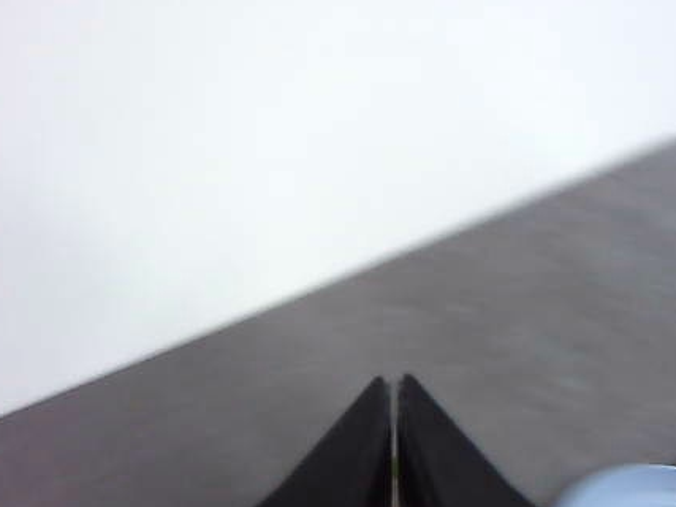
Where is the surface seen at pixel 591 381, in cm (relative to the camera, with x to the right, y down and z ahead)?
(24.8, 12.5, 69.6)

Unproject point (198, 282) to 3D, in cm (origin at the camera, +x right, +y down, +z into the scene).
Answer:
(-14.7, 3.1, 78.3)

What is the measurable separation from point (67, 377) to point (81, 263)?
129mm

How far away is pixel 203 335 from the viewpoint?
2.659 feet

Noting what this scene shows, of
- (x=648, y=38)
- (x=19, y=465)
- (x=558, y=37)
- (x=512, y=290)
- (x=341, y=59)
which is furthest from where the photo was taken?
(x=648, y=38)

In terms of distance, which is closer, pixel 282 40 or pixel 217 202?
pixel 282 40

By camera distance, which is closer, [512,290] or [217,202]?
[217,202]

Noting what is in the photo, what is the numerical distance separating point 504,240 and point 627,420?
0.319 meters

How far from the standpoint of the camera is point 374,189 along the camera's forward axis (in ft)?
2.783

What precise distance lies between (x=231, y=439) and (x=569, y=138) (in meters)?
0.619

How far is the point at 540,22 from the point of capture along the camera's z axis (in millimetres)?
859

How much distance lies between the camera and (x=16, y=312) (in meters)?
0.695

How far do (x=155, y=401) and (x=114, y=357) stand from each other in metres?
0.077

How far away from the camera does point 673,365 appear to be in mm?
703

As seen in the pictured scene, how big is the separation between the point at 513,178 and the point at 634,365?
0.341 meters

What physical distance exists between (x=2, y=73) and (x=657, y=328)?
0.664 metres

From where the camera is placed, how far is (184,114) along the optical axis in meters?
0.685

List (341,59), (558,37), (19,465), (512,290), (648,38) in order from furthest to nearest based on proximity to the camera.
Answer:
(648,38) > (558,37) > (512,290) > (341,59) > (19,465)

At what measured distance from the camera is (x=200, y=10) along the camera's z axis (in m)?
0.646

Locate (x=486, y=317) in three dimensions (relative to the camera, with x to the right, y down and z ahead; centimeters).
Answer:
(16.5, 7.1, 79.0)

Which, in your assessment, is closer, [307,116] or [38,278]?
[38,278]

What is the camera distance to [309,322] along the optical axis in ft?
2.659

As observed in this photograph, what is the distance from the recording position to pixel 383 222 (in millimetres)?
881
